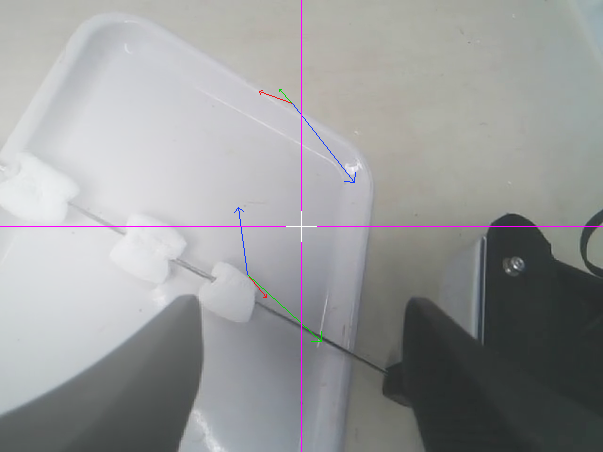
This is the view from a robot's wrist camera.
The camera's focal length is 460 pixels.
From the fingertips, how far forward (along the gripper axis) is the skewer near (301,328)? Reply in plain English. 11.2 cm along the approach axis.
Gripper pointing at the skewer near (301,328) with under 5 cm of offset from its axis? no
